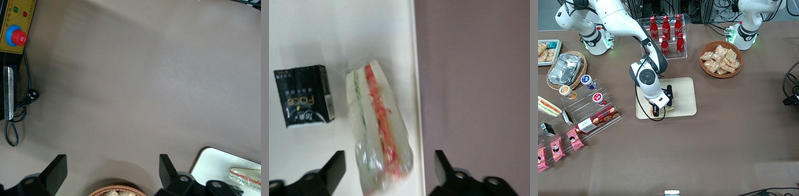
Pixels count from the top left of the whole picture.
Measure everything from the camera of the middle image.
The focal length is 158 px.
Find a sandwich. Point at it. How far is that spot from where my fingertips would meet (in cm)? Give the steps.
Where the fingertips would meet: at (391, 152), depth ≈ 15.5 cm
Sandwich: at (378, 135), depth ≈ 14.0 cm
Ahead = object depth − fingertip depth = 14.0 − 15.5 = -1.5 cm
Right of the fingertips ≈ -1.1 cm
Down from the fingertips ≈ -2.0 cm
Straight-line distance = √(ahead² + right² + down²) = √((-1.5)² + (-1.1)² + (-2.0)²) = 2.7 cm
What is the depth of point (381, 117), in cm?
14.9
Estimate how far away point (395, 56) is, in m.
0.213
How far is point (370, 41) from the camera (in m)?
0.210
